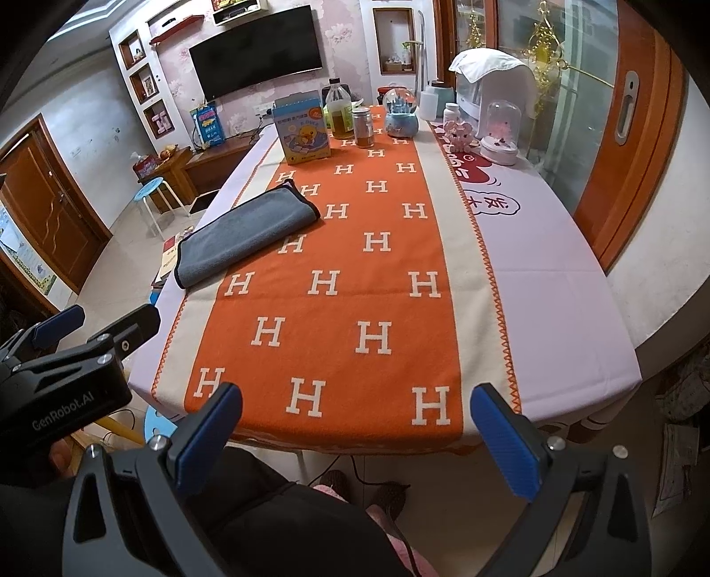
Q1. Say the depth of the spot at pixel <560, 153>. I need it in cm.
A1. I'd say 59.7 centimeters.

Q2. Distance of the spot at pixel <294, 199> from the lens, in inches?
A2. Around 20.8 inches.

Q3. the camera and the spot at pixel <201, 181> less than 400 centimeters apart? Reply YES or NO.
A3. YES.

